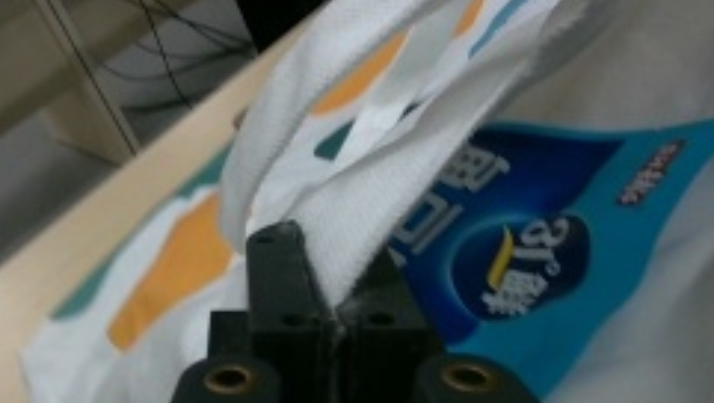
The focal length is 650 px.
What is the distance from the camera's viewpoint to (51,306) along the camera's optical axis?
0.454 m

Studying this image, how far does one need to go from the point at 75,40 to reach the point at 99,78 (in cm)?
13.6

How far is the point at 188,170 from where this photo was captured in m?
0.552

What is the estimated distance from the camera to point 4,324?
0.451 metres

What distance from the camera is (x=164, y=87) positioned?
2378 millimetres

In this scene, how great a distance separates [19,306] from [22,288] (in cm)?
2.1

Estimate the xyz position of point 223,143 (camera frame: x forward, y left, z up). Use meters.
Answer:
(0.575, 0.122, 0.052)

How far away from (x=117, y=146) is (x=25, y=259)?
4.936 feet

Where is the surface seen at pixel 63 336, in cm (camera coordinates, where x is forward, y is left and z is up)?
(40.6, 19.7, -9.1)

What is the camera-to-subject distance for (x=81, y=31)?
1.691m

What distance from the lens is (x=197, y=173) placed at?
544mm

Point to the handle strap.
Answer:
(457, 7)

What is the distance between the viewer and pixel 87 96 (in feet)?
5.881

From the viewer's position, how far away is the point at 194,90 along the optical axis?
2.309 m
